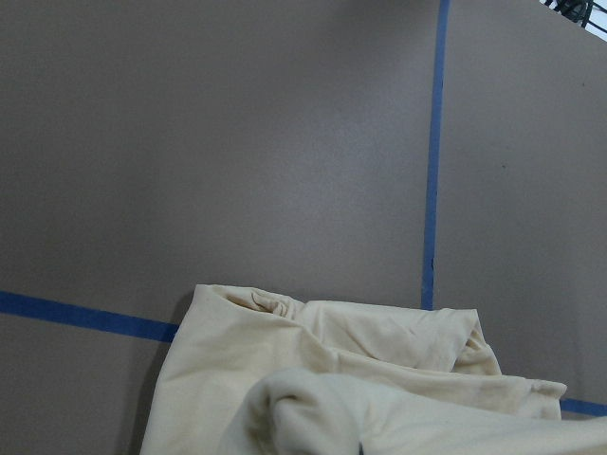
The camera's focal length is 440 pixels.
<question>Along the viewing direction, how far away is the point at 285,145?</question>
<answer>Relative to the camera, the point at 285,145 sits at a depth of 30.0 centimetres.</answer>
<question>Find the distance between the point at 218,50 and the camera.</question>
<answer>The camera is separated from the point at 218,50 by 29.6 centimetres.</answer>
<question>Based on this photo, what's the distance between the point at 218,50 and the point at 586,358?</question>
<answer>The 3D distance between the point at 218,50 and the point at 586,358 comes to 37.8 centimetres.</answer>
